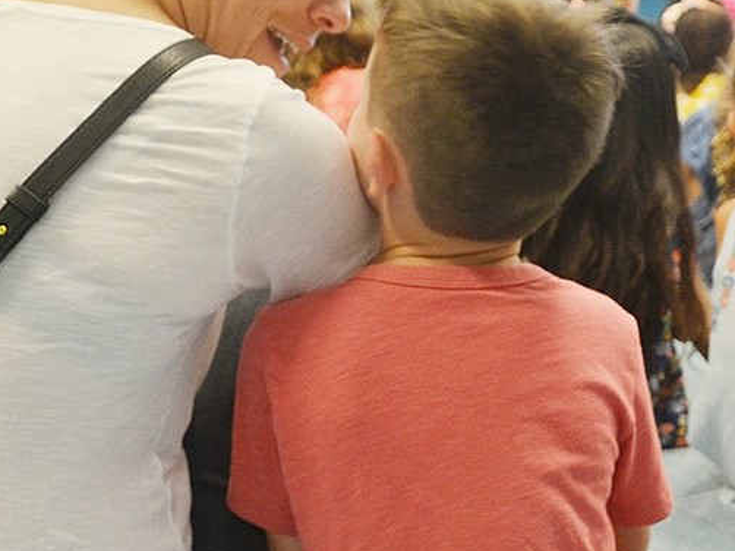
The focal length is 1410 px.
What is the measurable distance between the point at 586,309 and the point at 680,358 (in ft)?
4.92

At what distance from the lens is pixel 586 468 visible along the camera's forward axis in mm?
1342

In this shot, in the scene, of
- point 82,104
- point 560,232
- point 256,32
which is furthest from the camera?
point 560,232

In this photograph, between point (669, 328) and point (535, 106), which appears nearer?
point (535, 106)

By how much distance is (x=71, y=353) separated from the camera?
4.05 feet

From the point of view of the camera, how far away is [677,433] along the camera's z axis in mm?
2698

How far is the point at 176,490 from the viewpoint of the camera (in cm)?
141

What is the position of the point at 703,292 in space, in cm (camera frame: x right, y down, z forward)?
(62, 3, 266)

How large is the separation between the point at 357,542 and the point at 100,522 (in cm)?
25

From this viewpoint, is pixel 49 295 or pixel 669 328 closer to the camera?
pixel 49 295

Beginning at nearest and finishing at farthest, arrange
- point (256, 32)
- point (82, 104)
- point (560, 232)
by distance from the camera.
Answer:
point (82, 104) < point (256, 32) < point (560, 232)

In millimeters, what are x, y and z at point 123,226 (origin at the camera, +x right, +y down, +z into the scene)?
(-210, -42, 1207)

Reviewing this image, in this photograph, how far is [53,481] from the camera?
4.15 ft

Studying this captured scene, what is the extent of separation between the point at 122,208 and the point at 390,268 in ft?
0.94

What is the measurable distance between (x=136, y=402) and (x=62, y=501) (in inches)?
4.4

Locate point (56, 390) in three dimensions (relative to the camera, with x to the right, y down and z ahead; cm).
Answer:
(-28, 10, 124)

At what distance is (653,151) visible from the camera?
90.3 inches

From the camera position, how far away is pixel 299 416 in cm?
134

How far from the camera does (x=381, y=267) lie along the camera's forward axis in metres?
1.37

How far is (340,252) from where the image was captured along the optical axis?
1.34m

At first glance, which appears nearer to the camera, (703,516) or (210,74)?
(210,74)

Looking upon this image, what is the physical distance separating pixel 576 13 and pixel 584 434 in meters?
0.39

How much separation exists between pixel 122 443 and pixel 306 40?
485 mm
